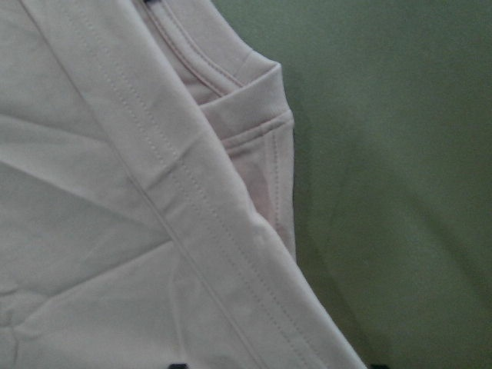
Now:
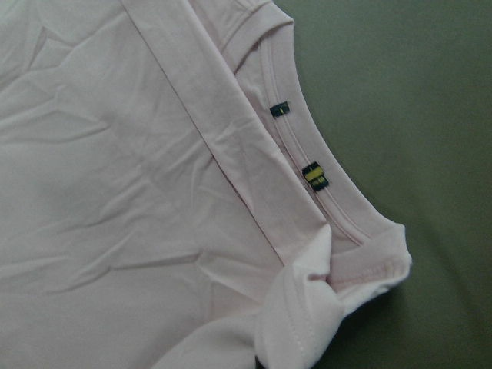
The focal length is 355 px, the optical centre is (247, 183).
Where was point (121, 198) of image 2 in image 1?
out of view
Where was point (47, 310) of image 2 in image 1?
out of view
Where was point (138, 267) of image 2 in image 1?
out of view
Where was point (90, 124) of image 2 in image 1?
out of view
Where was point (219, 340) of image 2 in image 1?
out of view
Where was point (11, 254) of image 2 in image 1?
out of view
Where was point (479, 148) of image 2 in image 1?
out of view
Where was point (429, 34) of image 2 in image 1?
out of view
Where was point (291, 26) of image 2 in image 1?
out of view
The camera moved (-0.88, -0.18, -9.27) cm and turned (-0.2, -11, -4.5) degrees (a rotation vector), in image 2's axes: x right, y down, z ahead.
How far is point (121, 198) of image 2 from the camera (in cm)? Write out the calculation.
In image 1: out of view, so can't triangulate
Depth by eye ≈ 26.2 cm
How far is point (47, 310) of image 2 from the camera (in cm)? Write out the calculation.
In image 1: out of view, so can't triangulate
Depth by eye ≈ 27.3 cm
